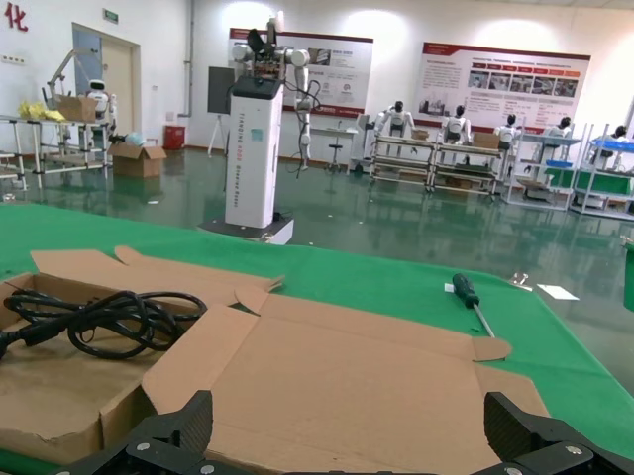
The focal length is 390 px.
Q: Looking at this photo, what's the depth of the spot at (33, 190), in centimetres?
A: 392.4 cm
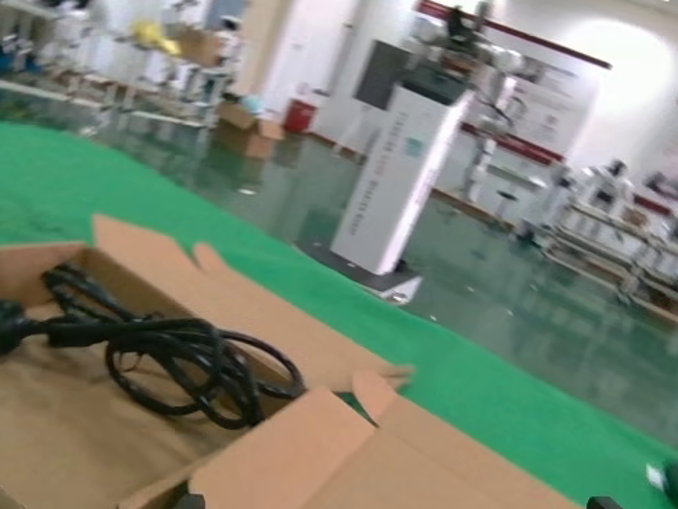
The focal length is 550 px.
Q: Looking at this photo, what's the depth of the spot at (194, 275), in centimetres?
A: 59.9 cm
